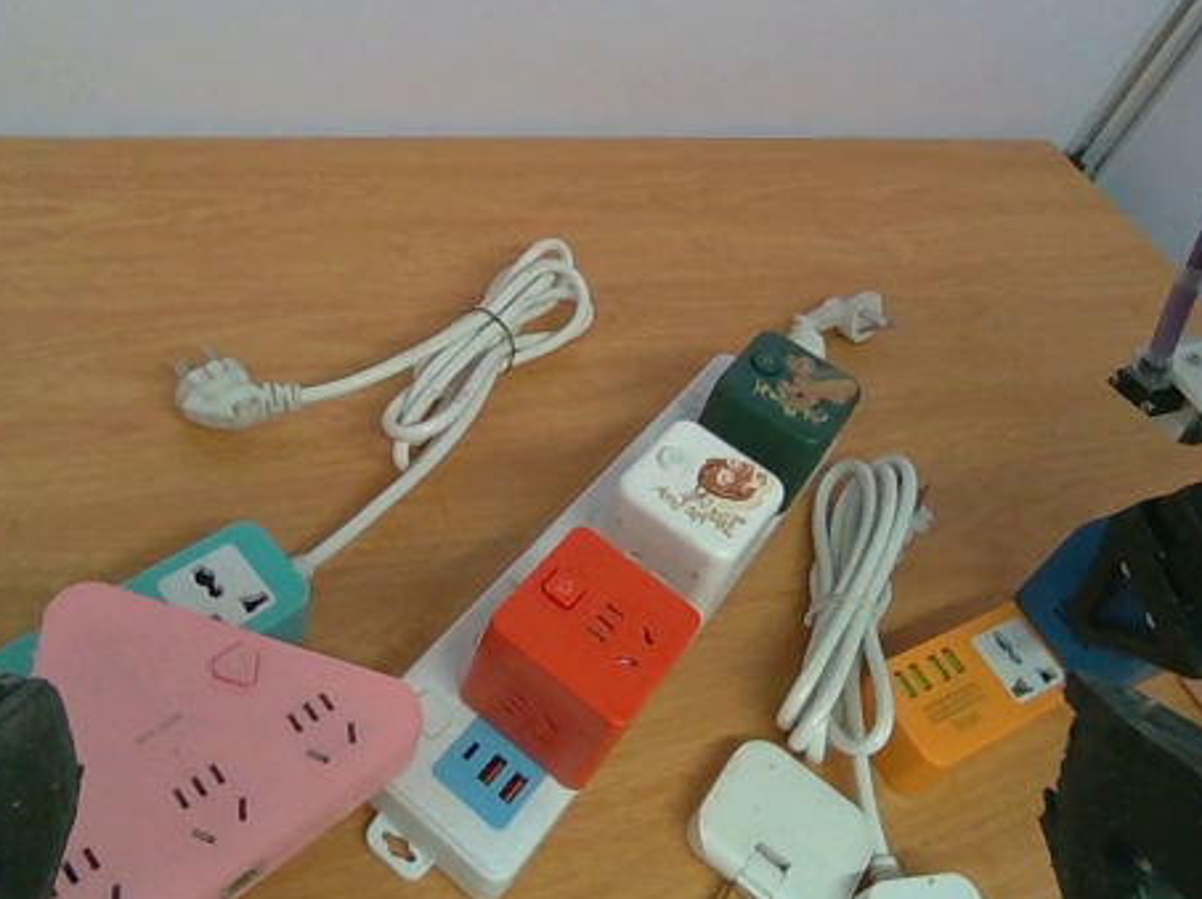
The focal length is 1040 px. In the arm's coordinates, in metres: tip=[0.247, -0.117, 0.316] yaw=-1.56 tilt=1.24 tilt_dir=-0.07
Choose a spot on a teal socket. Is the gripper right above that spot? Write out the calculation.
Teal socket: at (226, 587)
Where the gripper would land: below the picture
Error right in the picture ≈ -0.066 m
Error up in the picture ≈ 0.182 m
Picture right, in the arm's axes = (cos(yaw), sin(yaw)) = (cos(-1.56), sin(-1.56)) = (0.011, -1.000)
Picture up, in the arm's axes = (-sin(yaw), cos(yaw)) = (1.000, 0.011)
Move = error right · picture right + error up · picture up = -0.066 · (0.011, -1.000) + 0.182 · (1.000, 0.011) = (0.181, 0.068) m
Goal = tip + move = (0.247, -0.117) + (0.181, 0.068) = (0.428, -0.049) m
Distance to move = √(0.181² + 0.068²) = 0.193 m
Lined up (within 0.02 m)? 0.193 ≥ 0.02, so no
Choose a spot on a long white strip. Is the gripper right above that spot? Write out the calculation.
Long white strip: at (478, 791)
Where the gripper would land: below the picture
Error right in the picture ≈ 0.040 m
Error up in the picture ≈ 0.113 m
Picture right, in the arm's axes = (cos(yaw), sin(yaw)) = (cos(-1.56), sin(-1.56)) = (0.011, -1.000)
Picture up, in the arm's axes = (-sin(yaw), cos(yaw)) = (1.000, 0.011)
Move = error right · picture right + error up · picture up = 0.040 · (0.011, -1.000) + 0.113 · (1.000, 0.011) = (0.113, -0.039) m
Goal = tip + move = (0.247, -0.117) + (0.113, -0.039) = (0.360, -0.156) m
Distance to move = √(0.113² + (-0.039)²) = 0.120 m
Lined up (within 0.02 m)? 0.120 ≥ 0.02, so no
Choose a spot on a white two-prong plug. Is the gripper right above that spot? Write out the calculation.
White two-prong plug: at (784, 831)
Where the gripper would land: below the picture
Error right in the picture ≈ 0.164 m
Error up in the picture ≈ 0.116 m
Picture right, in the arm's axes = (cos(yaw), sin(yaw)) = (cos(-1.56), sin(-1.56)) = (0.011, -1.000)
Picture up, in the arm's axes = (-sin(yaw), cos(yaw)) = (1.000, 0.011)
Move = error right · picture right + error up · picture up = 0.164 · (0.011, -1.000) + 0.116 · (1.000, 0.011) = (0.118, -0.163) m
Goal = tip + move = (0.247, -0.117) + (0.118, -0.163) = (0.365, -0.280) m
Distance to move = √(0.118² + (-0.163)²) = 0.201 m
Lined up (within 0.02 m)? 0.201 ≥ 0.02, so no
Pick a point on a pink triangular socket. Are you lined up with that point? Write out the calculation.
Pink triangular socket: at (200, 765)
Where the gripper would land: below the picture
Error right in the picture ≈ -0.056 m
Error up in the picture ≈ 0.098 m
Picture right, in the arm's axes = (cos(yaw), sin(yaw)) = (cos(-1.56), sin(-1.56)) = (0.011, -1.000)
Picture up, in the arm's axes = (-sin(yaw), cos(yaw)) = (1.000, 0.011)
Move = error right · picture right + error up · picture up = -0.056 · (0.011, -1.000) + 0.098 · (1.000, 0.011) = (0.097, 0.057) m
Goal = tip + move = (0.247, -0.117) + (0.097, 0.057) = (0.344, -0.060) m
Distance to move = √(0.097² + 0.057²) = 0.113 m
Lined up (within 0.02 m)? 0.113 ≥ 0.02, so no
